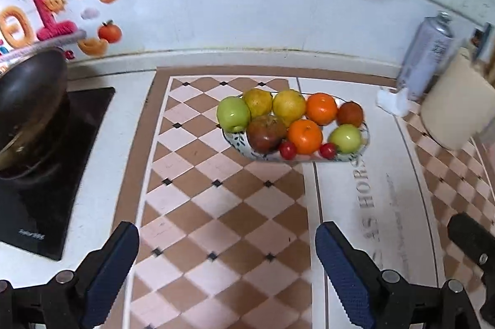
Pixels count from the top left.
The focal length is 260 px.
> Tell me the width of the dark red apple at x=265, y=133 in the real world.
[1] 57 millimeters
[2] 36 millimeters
1
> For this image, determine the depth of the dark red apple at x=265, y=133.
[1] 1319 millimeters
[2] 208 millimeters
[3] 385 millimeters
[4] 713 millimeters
3
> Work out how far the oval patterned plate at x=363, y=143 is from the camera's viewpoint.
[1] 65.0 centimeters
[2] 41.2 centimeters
2
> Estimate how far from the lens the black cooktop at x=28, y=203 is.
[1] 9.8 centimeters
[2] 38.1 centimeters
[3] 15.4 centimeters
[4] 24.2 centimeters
2
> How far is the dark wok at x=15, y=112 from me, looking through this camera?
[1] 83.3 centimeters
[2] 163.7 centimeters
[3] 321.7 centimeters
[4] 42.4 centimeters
4
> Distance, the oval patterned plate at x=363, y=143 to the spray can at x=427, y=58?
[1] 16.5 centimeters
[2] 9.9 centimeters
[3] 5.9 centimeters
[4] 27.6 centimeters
4
